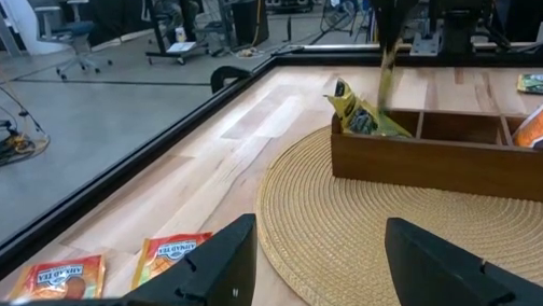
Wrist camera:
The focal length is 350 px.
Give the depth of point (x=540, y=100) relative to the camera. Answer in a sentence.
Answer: From the viewpoint of this photo, point (x=540, y=100) is 0.44 meters away.
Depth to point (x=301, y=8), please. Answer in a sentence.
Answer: The camera's distance to point (x=301, y=8) comes out to 4.89 meters.
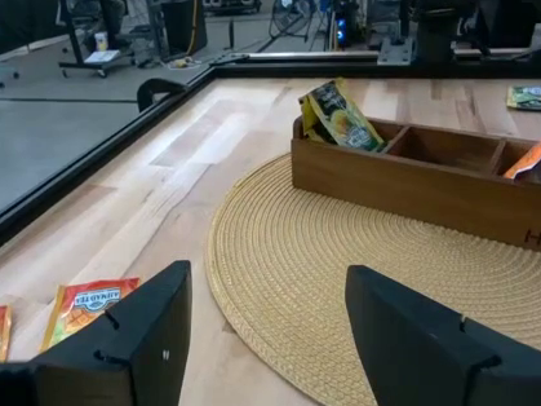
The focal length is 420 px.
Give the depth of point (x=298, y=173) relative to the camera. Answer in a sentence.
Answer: From the viewpoint of this photo, point (x=298, y=173) is 0.38 meters away.
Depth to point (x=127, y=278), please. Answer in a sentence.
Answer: The camera's distance to point (x=127, y=278) comes out to 0.30 meters.
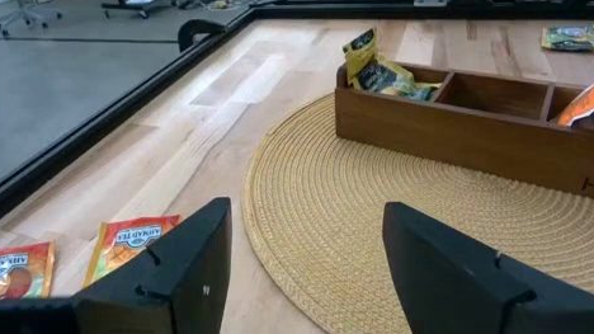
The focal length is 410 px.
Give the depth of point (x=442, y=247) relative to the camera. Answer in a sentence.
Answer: From the viewpoint of this photo, point (x=442, y=247) is 0.08 meters away.
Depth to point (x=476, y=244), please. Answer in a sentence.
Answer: The camera's distance to point (x=476, y=244) comes out to 0.08 meters.
